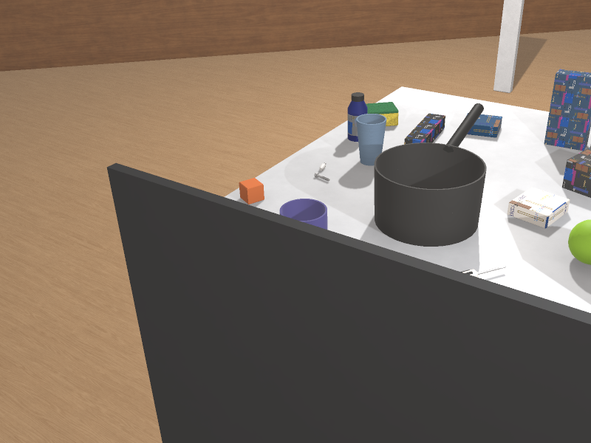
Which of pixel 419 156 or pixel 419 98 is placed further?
pixel 419 98

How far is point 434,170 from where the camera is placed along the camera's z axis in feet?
4.23

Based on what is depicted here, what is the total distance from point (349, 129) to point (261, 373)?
70.1 centimetres

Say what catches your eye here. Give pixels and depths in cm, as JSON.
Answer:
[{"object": "cup", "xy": [370, 136], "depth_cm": 141.3}, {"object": "pot", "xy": [430, 207], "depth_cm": 111.6}, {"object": "box", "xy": [427, 129], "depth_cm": 153.2}, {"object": "bottle", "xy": [353, 113], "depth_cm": 154.0}]

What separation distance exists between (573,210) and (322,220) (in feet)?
1.71

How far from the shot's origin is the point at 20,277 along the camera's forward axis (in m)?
2.21

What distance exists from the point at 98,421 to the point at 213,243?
86.3cm

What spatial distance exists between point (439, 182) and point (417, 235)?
0.629ft

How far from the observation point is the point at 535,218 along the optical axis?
3.947 ft

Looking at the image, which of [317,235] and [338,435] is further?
[338,435]

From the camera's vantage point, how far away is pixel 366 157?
1.45 meters

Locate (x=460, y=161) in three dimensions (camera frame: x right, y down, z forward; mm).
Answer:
(316, -115, 1250)

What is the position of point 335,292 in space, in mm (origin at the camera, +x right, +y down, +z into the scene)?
(55, 98, 901)

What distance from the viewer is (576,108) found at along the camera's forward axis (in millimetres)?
1445

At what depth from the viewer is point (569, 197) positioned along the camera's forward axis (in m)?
1.29

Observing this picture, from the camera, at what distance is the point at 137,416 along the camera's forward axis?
1.64 metres

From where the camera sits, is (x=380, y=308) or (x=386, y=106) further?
(x=386, y=106)

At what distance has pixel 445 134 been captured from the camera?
1.59 metres
